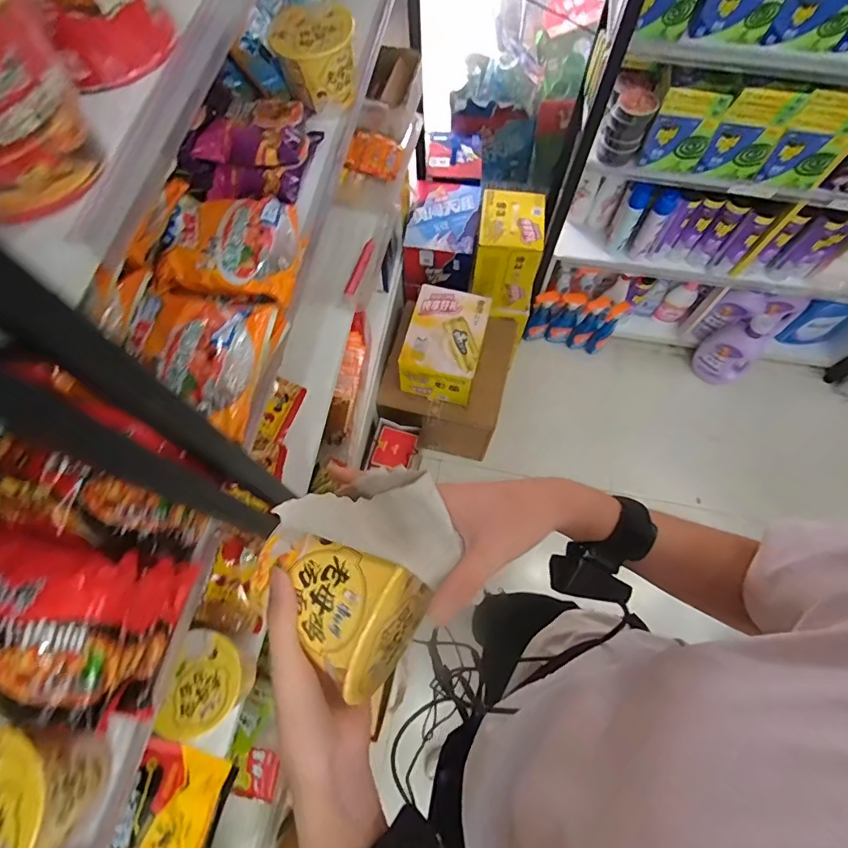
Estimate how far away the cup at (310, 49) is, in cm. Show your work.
Opposite edges: (317, 2), (316, 111)
Actual size: about 17.6 cm
Apparent size = sqrt((317 - 316)^2 + (111 - 2)^2) = 109 px
Focal length: about 470 px
Distance from the camera = focal length * actual size / apparent size = 470 * 17.6 / 109 = 75.9 cm
